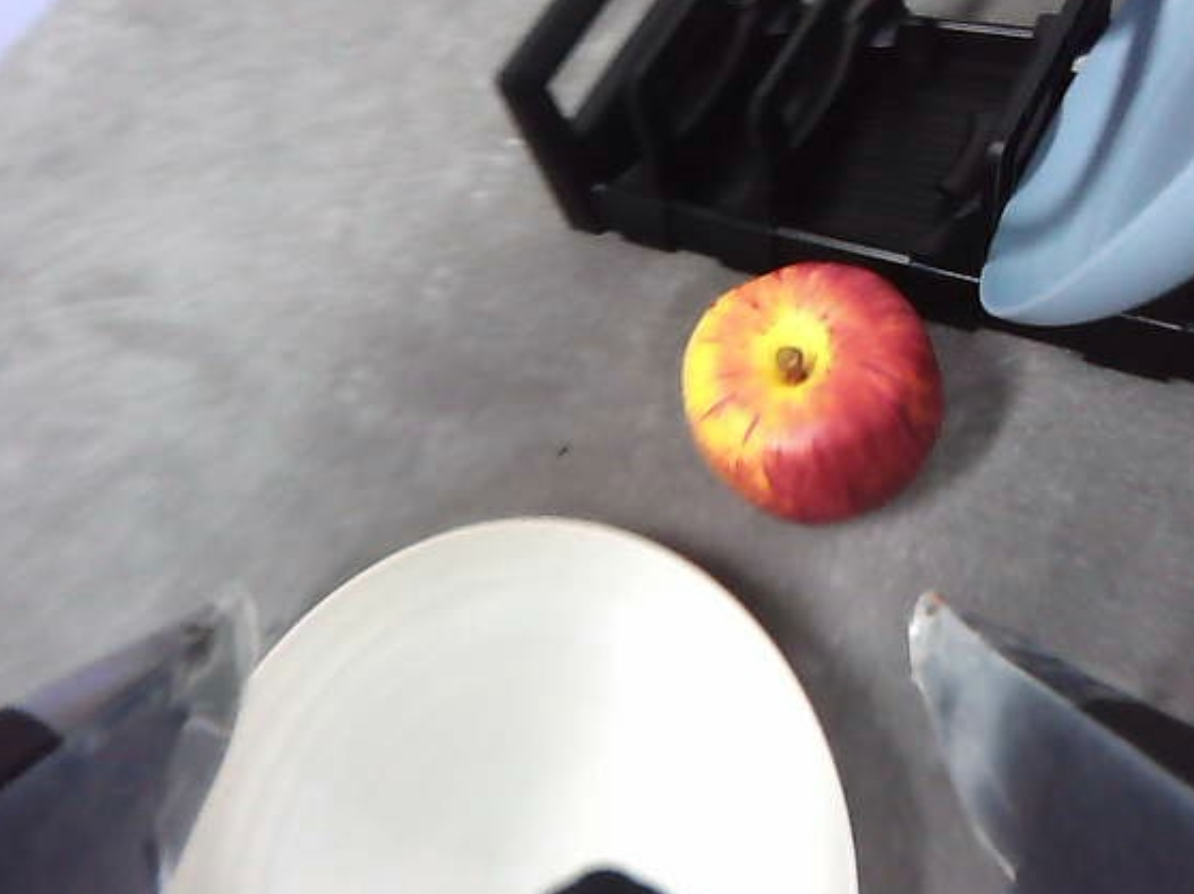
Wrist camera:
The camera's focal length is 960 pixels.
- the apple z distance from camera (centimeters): 24.9
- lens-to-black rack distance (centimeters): 29.3
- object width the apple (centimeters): 6.6
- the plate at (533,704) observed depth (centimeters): 30.1
